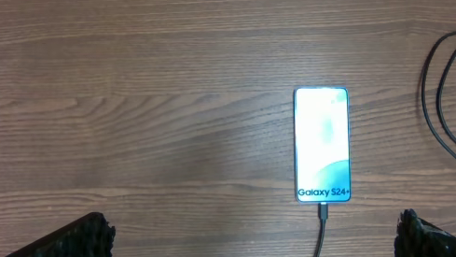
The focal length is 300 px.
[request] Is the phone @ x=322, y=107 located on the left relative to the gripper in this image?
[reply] nope
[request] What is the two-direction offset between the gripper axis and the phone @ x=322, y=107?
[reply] 89 millimeters right and 93 millimeters down
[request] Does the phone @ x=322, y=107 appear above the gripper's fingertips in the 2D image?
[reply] yep
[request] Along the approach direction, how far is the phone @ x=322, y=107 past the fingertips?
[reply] 315 millimeters
